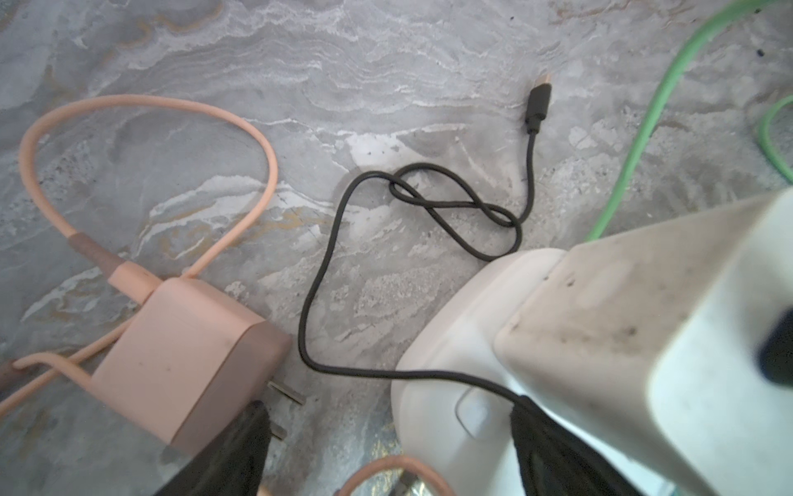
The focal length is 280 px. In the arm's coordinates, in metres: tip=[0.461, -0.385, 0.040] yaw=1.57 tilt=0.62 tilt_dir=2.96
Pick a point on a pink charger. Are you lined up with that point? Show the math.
Pink charger: pixel (184, 356)
Where the gripper would land, going straight down: (379, 386)
Gap right in the picture ≈ -0.066 m
Gap up in the picture ≈ 0.019 m
Picture right, in the arm's axes = (cos(yaw), sin(yaw)) = (cos(1.57), sin(1.57)) = (0.001, 1.000)
Picture up, in the arm's axes = (-sin(yaw), cos(yaw)) = (-1.000, 0.001)
Move = gap right * picture right + gap up * picture up = -0.066 * (0.001, 1.000) + 0.019 * (-1.000, 0.001) = (-0.019, -0.066) m
Goal = tip + move = (0.461, -0.385) + (-0.019, -0.066) = (0.442, -0.451) m
Length of the move = sqrt((-0.019)^2 + (-0.066)^2) = 0.069 m
Lined up (within 0.02 m)? 0.069 >= 0.02, so no
